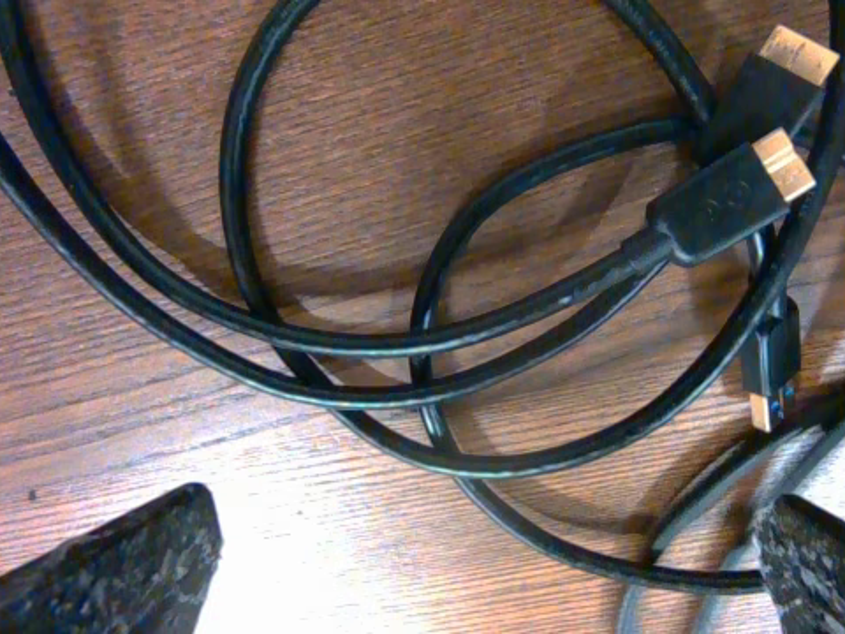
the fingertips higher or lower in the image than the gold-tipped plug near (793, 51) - lower
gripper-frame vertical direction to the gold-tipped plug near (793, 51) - up
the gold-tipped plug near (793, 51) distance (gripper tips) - 9.7cm
